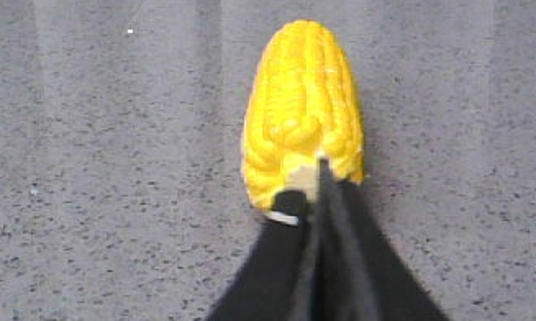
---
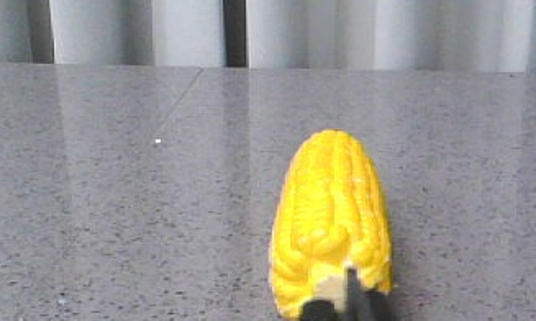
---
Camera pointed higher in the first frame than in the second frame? no
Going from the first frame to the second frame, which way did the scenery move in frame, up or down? down
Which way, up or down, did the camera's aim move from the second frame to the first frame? down
